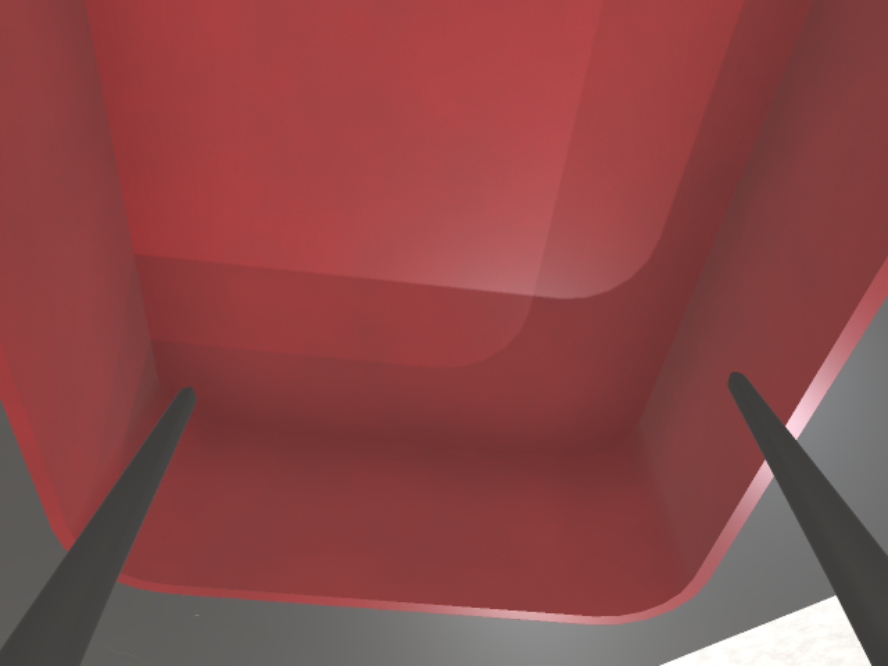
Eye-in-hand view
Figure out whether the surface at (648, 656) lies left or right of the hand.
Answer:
right
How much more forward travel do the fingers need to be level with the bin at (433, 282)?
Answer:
roughly 9.9 cm
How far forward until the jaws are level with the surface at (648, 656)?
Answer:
roughly 9.8 cm
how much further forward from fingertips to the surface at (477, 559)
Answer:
roughly 4.3 cm
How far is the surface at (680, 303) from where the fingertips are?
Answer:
roughly 13.7 cm
